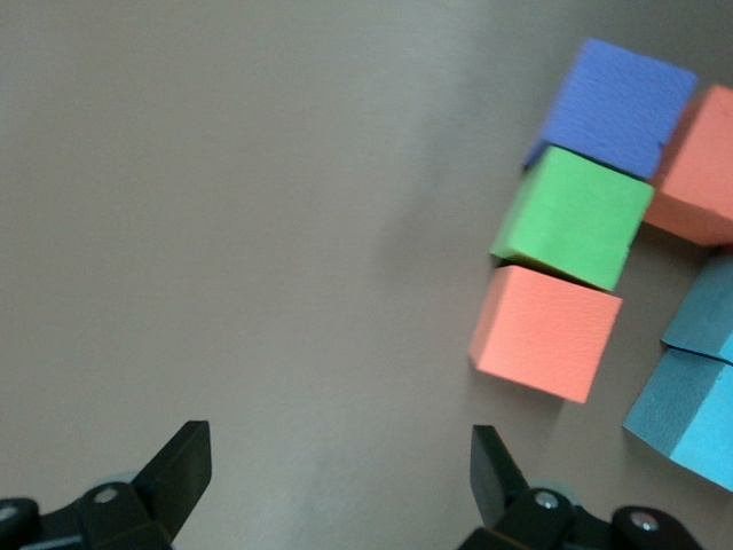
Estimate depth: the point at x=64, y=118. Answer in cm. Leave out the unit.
34.0
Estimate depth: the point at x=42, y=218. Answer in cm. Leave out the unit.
34.4
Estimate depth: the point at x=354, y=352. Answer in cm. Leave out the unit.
31.1
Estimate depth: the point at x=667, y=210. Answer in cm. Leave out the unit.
24.9
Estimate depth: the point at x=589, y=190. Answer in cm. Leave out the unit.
23.3
